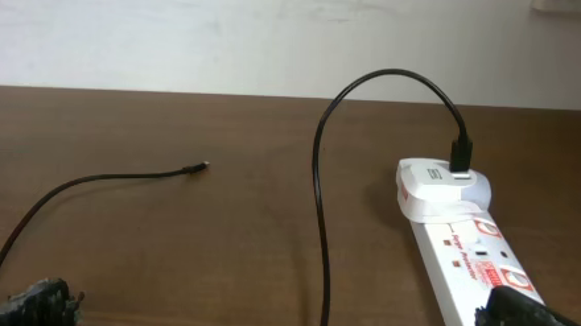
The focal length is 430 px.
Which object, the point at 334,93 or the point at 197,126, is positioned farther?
the point at 334,93

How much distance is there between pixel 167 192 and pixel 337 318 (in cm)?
20.5

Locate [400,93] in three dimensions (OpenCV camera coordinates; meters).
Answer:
(0.160, -0.102, 0.624)

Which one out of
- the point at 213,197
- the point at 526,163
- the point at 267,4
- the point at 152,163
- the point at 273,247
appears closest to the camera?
the point at 273,247

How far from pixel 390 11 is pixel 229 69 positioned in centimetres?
23.2

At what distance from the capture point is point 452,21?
56.7cm

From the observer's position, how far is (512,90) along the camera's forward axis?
620 mm

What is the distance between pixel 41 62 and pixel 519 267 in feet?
2.057

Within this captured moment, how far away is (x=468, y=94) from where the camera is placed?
0.622 meters

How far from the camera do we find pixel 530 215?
412mm

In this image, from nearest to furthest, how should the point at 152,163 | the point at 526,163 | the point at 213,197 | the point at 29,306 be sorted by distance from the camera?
the point at 29,306 → the point at 213,197 → the point at 152,163 → the point at 526,163

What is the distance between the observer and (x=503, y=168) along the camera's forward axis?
48.4 cm

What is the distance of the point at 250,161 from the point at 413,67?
28.6cm

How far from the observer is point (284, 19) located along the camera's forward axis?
563mm

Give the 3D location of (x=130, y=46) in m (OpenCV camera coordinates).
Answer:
(-0.222, -0.161, 0.581)

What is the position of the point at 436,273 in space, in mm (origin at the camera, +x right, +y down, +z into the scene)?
(106, 81, 317)

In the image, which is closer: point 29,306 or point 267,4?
point 29,306

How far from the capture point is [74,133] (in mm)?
501

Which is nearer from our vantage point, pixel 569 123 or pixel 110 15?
pixel 110 15

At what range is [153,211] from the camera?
387 millimetres

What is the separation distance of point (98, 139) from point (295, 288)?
308 mm

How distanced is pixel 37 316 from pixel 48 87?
0.627 meters

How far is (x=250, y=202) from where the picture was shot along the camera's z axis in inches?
15.98
